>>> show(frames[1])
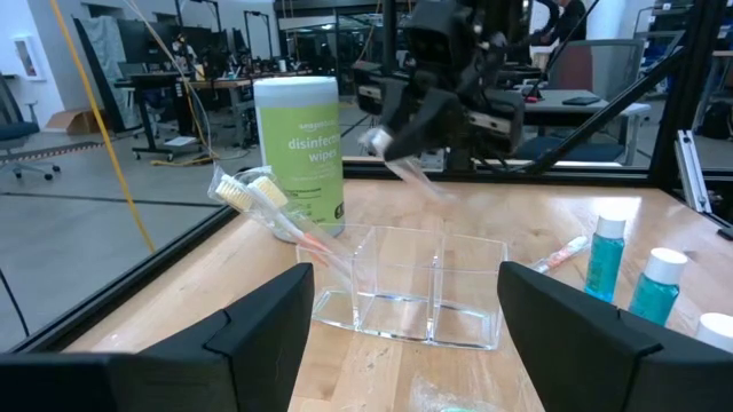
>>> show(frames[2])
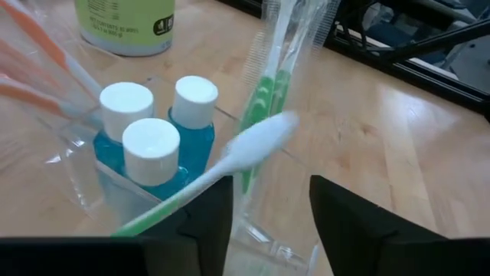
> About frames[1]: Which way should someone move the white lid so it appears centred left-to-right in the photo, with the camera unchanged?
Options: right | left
left
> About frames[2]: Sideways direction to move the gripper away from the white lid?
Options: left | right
right
